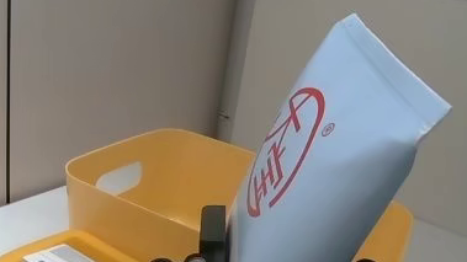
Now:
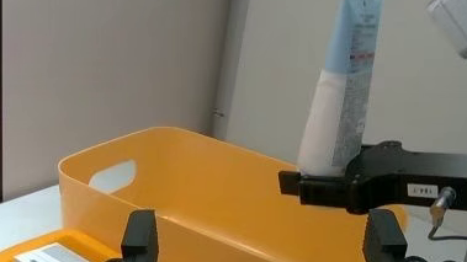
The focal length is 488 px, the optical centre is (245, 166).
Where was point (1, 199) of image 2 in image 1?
[8, 201]
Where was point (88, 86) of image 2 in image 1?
[94, 89]
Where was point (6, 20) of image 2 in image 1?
[14, 23]
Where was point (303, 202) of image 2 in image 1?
moved
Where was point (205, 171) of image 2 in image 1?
[210, 173]
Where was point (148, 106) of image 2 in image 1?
[154, 108]
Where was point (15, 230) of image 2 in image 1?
[22, 231]
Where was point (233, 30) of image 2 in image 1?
[238, 32]
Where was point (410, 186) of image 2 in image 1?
moved
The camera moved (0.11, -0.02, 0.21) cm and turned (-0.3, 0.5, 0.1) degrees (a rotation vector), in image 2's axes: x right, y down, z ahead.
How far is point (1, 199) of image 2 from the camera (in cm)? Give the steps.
In image 1: (8, 201)
Lens distortion: small
With the camera's turn undone = (8, 201) rotated by (0.3, -0.5, -0.1) degrees = (3, 199)
Shift in x = 3 - 1 = 2 px, too small to triangulate
Estimated depth ~ 54.1 cm
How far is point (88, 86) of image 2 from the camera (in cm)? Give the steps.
In image 1: (94, 89)
Lens distortion: small
With the camera's turn undone = (94, 89) rotated by (0.3, -0.5, -0.1) degrees = (89, 86)
Shift in x = 89 - 88 = 1 px, too small to triangulate
Estimated depth ~ 57.9 cm
